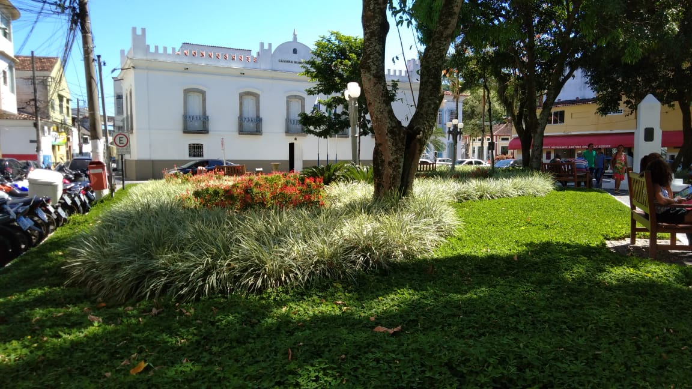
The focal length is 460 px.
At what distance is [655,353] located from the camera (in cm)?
306

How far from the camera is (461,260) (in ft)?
17.6

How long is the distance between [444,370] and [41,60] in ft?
155

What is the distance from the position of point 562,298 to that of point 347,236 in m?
2.33

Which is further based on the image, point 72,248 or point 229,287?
point 72,248

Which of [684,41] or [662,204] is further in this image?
[684,41]

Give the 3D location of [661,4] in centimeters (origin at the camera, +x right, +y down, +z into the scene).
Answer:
(1018, -614, 1481)

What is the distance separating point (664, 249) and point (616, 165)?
11.8 metres

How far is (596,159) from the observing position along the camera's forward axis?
56.6 ft

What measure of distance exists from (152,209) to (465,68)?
16.9 metres

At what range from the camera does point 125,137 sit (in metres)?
16.7

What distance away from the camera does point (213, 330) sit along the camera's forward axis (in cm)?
362

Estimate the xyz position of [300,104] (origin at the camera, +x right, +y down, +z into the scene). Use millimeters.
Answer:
(-3316, -6565, 33531)

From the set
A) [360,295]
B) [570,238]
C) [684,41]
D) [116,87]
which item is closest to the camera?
[360,295]

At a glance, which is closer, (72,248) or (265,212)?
(72,248)

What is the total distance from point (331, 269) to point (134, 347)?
6.89 ft

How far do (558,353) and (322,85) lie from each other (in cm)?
2047

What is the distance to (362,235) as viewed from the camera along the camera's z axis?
17.6 ft

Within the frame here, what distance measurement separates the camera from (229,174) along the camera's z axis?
1700 cm

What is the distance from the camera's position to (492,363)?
114 inches

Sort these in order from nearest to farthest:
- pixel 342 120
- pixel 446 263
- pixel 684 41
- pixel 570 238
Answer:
pixel 446 263
pixel 570 238
pixel 684 41
pixel 342 120

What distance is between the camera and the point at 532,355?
3002 mm

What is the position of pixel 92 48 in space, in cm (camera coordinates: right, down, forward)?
(-712, -411, 1289)
